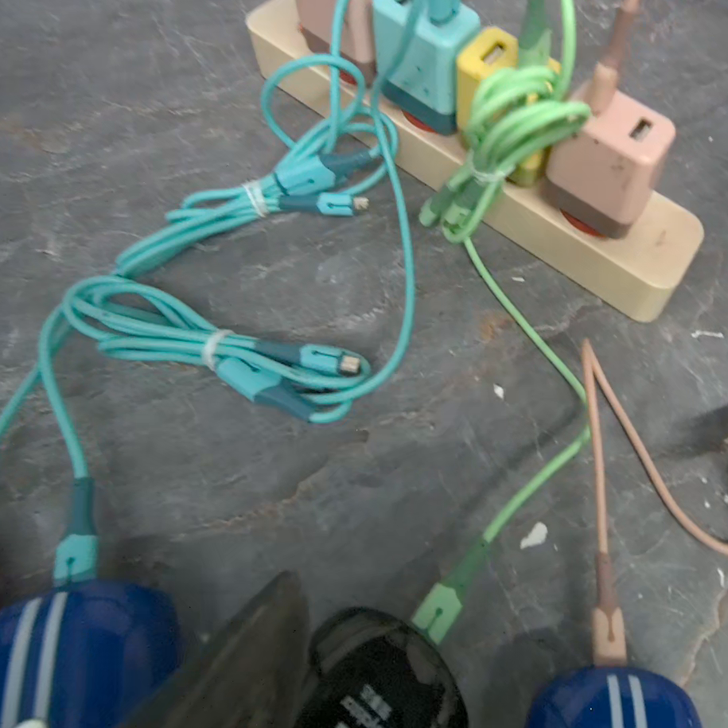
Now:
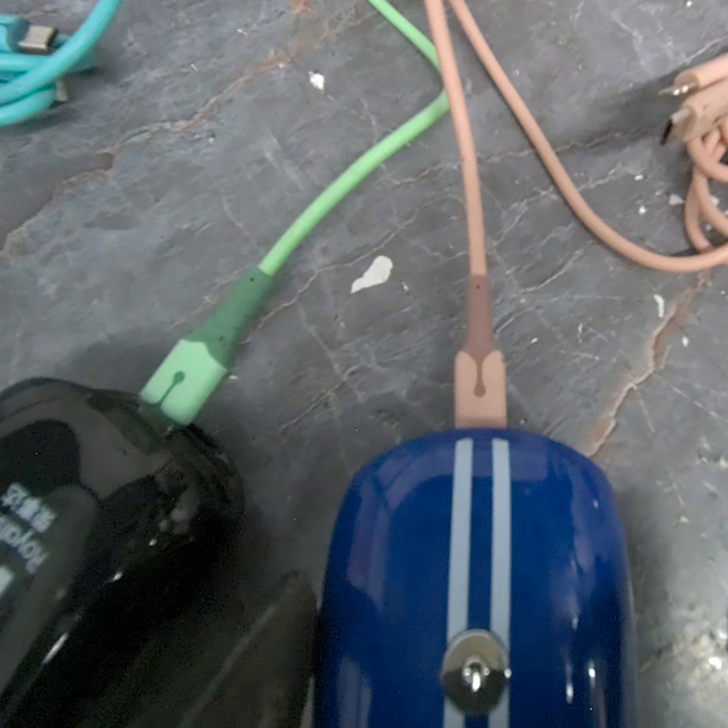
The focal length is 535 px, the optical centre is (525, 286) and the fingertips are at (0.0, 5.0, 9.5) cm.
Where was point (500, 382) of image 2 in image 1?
[622, 631]
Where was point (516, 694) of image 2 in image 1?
out of view
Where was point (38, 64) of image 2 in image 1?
[354, 386]
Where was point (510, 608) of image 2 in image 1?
out of view
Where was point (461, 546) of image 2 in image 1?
out of view
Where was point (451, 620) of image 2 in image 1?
out of view
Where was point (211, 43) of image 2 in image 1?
[432, 358]
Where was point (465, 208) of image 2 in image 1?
[595, 496]
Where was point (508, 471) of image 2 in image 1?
[641, 699]
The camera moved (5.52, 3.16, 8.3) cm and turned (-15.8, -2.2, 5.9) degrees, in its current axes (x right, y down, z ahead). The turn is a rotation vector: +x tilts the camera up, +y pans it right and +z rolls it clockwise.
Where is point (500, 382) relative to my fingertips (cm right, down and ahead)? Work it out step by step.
Match in image 1: (622, 631)
Lens distortion: small
Without the rotation = (622, 631) rotated by (15.8, 2.2, -5.9) degrees = (655, 441)
Shift in x = 655 - 500 = 155 px
Pixels from centre = 655 - 525 = 130 px
Depth = (focal length · move right - pixels from centre · move ahead) / shift = (535 · 5.52 - 130 · 8.3) / 155 = (2953.2 - 1079) / 155 = 1874.2 / 155 = 12.1 cm
Right of the camera ≈ -0.6 cm
Down from the camera ≈ 2.0 cm
From the fingertips = (right, down, depth) - fingertips = (-0.6, 2.0, 12.1) - (0.0, 5.0, 9.5) = (-0.6, -3.0, 2.6) cm
Between the fingers? no
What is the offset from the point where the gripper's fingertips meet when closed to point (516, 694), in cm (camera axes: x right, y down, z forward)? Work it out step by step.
Match in image 1: out of view, so can't triangulate
Depth ≈ 7.8 cm
Right of the camera ≈ -0.1 cm
Down from the camera ≈ 5.5 cm
From the fingertips = (right, down, depth) - fingertips = (-0.1, 5.5, 7.8) - (0.0, 5.0, 9.5) = (-0.1, 0.5, -1.7) cm
Between the fingers? yes
